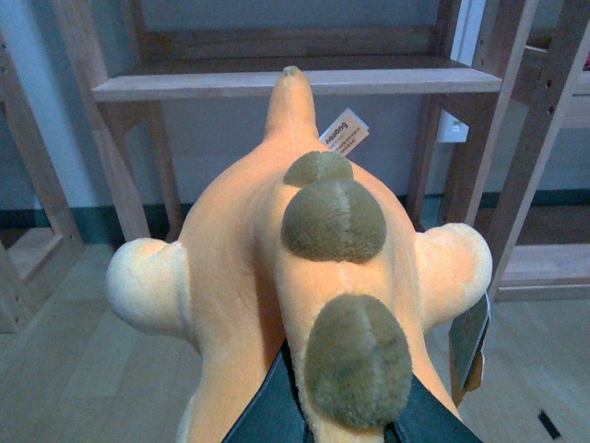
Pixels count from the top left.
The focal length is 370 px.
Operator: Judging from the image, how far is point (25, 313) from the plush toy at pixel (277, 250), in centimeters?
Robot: 99.7 cm
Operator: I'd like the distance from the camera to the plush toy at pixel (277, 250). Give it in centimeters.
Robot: 8.0 cm
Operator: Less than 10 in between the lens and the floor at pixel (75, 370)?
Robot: nope
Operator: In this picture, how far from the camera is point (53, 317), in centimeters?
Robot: 83.1 cm
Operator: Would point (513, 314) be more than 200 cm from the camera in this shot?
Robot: nope
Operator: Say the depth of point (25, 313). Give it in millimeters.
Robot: 837 mm
